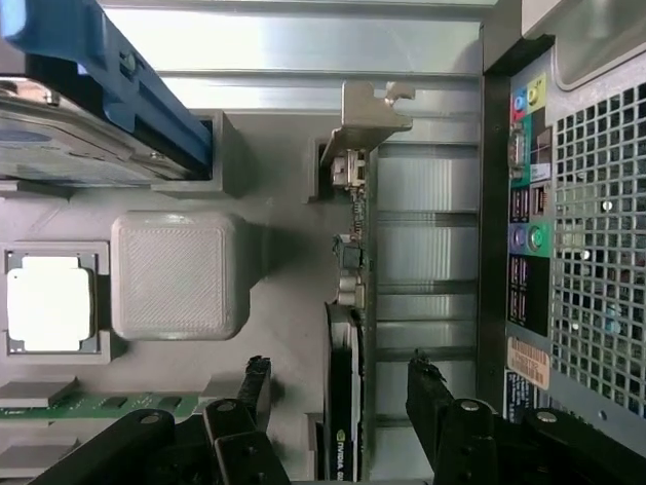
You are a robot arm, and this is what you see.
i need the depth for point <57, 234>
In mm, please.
220 mm
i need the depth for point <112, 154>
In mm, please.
134 mm
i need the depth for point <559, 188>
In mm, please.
176 mm
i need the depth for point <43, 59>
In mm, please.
76 mm
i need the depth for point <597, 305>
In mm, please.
155 mm
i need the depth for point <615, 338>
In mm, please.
143 mm
